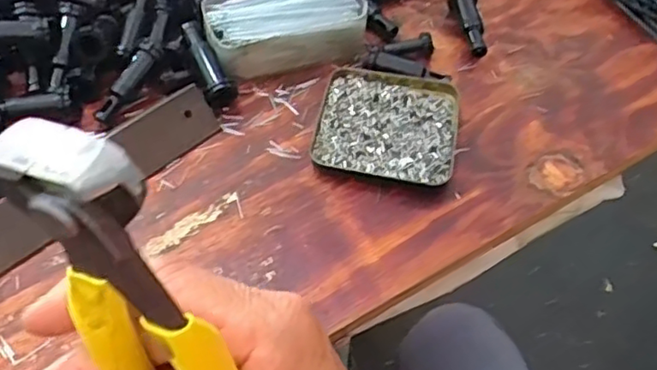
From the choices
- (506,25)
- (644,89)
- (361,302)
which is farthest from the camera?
(506,25)

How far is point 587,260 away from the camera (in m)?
1.293

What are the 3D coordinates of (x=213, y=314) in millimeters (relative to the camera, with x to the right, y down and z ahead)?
(-34, 38, 190)

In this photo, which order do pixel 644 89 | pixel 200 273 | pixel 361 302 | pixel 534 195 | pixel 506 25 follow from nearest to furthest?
1. pixel 200 273
2. pixel 361 302
3. pixel 534 195
4. pixel 644 89
5. pixel 506 25

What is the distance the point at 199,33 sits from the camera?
1.539 feet

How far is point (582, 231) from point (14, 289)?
112.8cm

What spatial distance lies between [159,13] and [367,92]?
0.173 meters

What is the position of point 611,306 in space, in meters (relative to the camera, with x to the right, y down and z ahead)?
(0.589, 0.253, 1.319)

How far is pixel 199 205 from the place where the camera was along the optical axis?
16.28 inches

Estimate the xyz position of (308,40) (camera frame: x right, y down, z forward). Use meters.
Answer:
(-0.014, -0.104, 0.467)

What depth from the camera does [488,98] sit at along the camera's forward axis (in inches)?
18.56

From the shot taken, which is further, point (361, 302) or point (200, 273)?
point (361, 302)

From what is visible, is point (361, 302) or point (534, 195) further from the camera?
point (534, 195)

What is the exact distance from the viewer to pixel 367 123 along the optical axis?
0.448 m

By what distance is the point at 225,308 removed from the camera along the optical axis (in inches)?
7.56

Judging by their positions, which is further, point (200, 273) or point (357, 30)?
point (357, 30)

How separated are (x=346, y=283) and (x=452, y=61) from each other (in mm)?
210

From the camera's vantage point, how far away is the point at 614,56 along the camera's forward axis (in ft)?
1.616

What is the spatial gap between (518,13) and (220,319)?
1.402 ft

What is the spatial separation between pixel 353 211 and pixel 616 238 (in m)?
0.987

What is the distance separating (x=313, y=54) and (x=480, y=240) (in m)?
0.186

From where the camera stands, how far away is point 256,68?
0.469 metres

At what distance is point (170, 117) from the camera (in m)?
0.438
